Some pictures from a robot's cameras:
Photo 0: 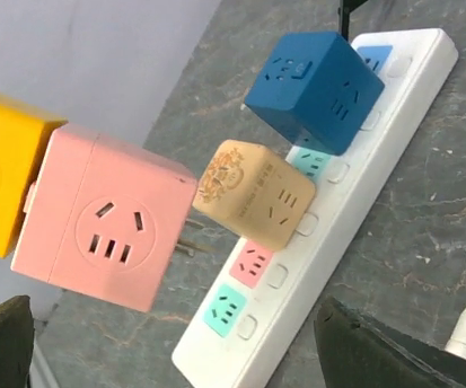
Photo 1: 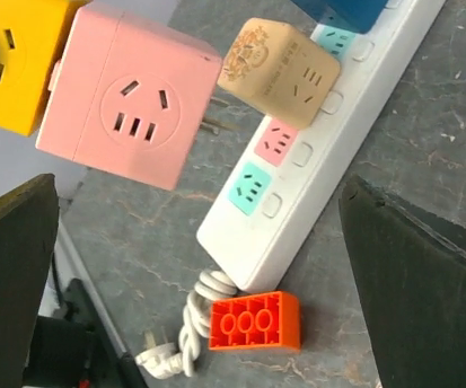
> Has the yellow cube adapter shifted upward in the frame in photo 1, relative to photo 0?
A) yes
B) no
A
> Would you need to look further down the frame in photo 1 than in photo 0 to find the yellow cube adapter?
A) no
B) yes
A
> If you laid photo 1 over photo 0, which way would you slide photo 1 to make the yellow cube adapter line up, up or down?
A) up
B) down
B
